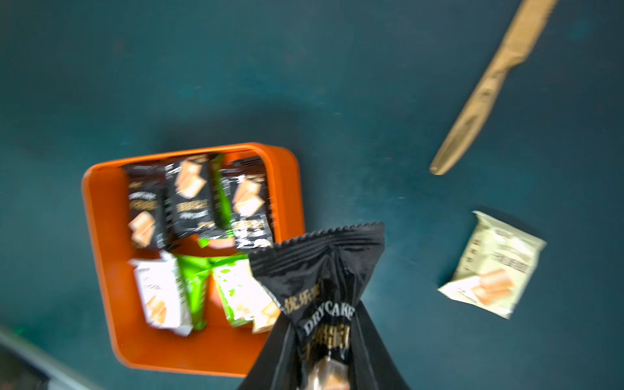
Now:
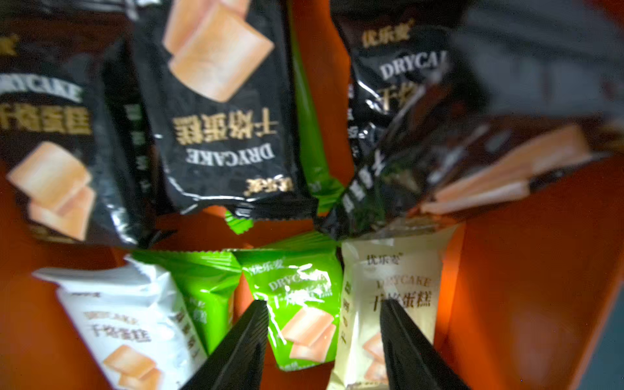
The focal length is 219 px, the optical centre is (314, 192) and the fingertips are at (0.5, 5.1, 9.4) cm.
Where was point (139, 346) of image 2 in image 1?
[158, 296]
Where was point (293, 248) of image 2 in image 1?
[230, 259]
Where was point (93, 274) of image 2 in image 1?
[148, 260]
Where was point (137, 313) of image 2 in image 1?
[159, 278]
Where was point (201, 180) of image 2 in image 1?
[184, 225]
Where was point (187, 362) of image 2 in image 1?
[178, 306]
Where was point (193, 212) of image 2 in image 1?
[185, 236]
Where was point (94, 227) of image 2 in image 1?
[150, 242]
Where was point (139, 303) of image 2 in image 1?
[163, 271]
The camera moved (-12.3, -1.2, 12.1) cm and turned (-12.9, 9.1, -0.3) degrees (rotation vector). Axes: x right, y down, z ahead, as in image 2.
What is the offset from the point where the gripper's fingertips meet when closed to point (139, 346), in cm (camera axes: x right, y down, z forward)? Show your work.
Same point in image 1: (158, 296)
Lens distortion: small
Without the rotation = (158, 296) rotated by (12.9, -9.1, 0.3) degrees = (114, 249)
Shift in y = 249 - 346 = -97 px
Pixels from centre = 249 - 192 = 57 px
Depth = (focal length · move down - pixels from centre · move ahead) / shift = (219 · (-1.2) - 57 · 12.1) / (-97) = (-262.8 - 689.7) / (-97) = -952.5 / (-97) = 9.8 cm
Right of the camera ≈ -7.9 cm
Down from the camera ≈ 6.5 cm
From the fingertips = (right, down, depth) - fingertips = (-7.9, 6.5, 9.8) - (0.5, 5.1, 9.4) = (-8.4, 1.4, 0.4) cm
Would the fingertips close on that exact spot? no
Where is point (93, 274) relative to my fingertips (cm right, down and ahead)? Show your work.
Same point in image 1: (148, 260)
Lens distortion: small, but non-square pixels can throw off triangulation
Depth by eye ≈ 8.4 cm
Right of the camera ≈ -8.5 cm
Down from the camera ≈ 3.0 cm
From the fingertips = (right, down, depth) - fingertips = (-8.5, 3.0, 8.4) - (0.5, 5.1, 9.4) = (-9.0, -2.1, -1.0) cm
Would the fingertips close on that exact spot? no
